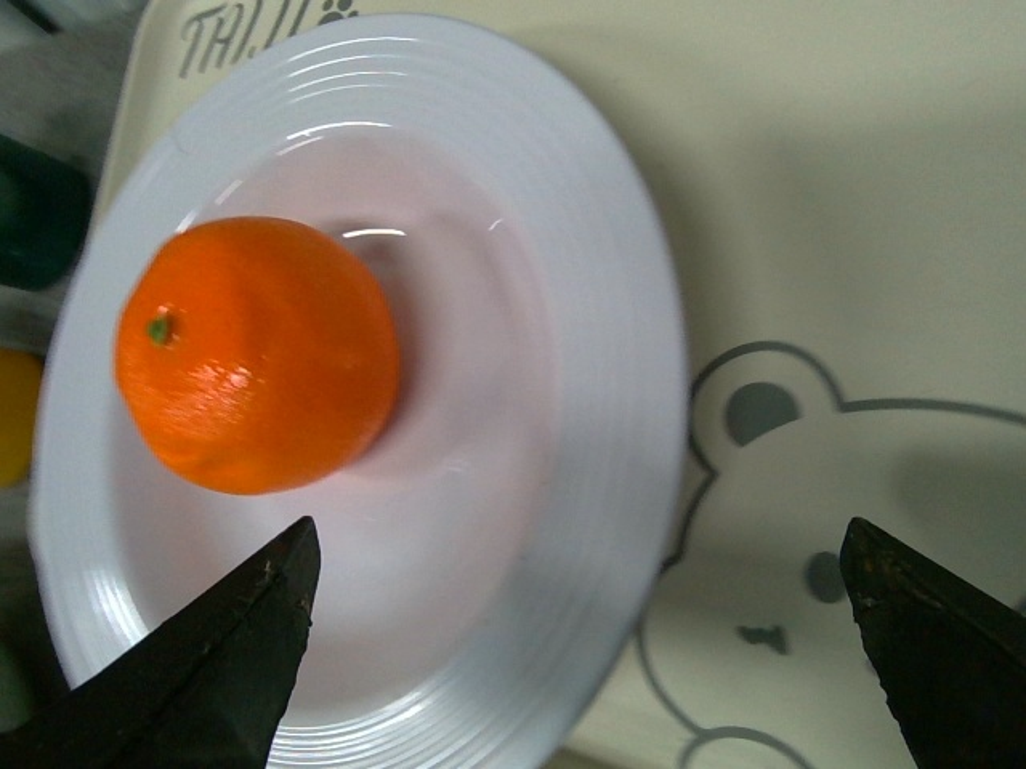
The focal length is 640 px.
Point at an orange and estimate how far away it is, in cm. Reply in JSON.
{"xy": [258, 348], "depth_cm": 14.6}
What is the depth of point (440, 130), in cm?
16.6
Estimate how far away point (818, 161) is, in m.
0.146
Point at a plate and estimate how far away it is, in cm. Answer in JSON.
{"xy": [492, 537], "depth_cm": 17.0}
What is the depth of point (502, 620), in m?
0.137
